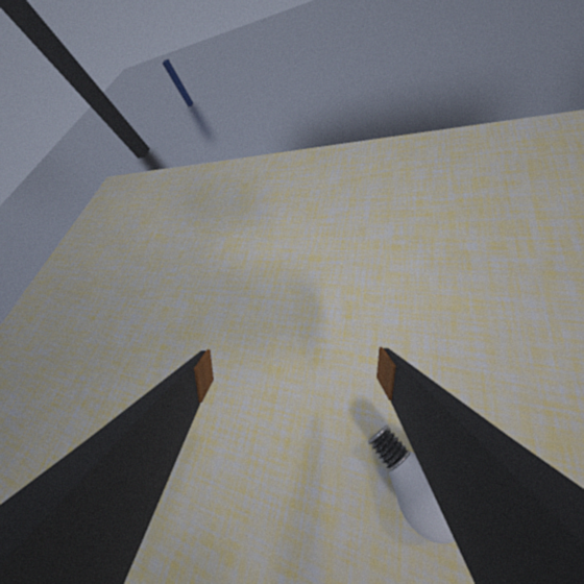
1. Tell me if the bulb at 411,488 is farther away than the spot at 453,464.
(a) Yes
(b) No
a
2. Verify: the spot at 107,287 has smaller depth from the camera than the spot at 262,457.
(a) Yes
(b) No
b
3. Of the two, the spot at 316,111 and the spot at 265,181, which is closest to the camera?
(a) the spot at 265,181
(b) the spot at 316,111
a
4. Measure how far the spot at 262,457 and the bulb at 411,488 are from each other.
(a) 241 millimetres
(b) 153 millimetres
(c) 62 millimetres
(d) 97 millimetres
d
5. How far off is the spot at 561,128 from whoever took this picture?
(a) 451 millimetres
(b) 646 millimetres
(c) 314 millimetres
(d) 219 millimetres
d
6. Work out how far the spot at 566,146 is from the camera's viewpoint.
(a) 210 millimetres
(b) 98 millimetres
a
